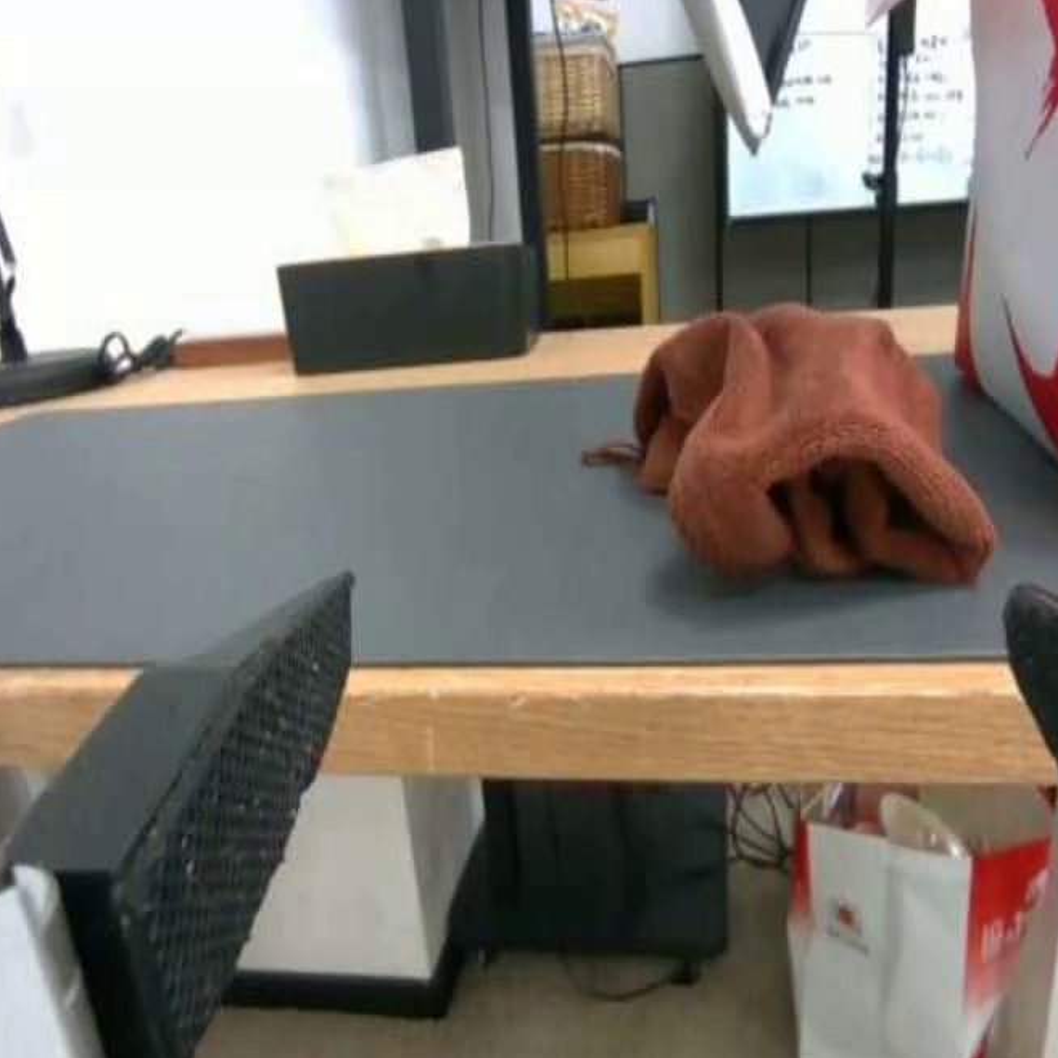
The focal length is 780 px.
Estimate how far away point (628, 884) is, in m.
1.180
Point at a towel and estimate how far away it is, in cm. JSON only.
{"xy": [786, 421], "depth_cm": 22.1}
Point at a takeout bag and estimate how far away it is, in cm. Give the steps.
Pixel: (905, 936)
Edges: (787, 940), (1021, 944)
Size in pixels = √((1021 − 787)² + (944 − 940)²) = 234 px
Real size ≈ 26.7 cm
Distance = focal length × real size ÷ size in pixels = 780 × 26.7 ÷ 234 = 89.0 cm
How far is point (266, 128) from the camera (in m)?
0.824
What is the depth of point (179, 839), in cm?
7.3
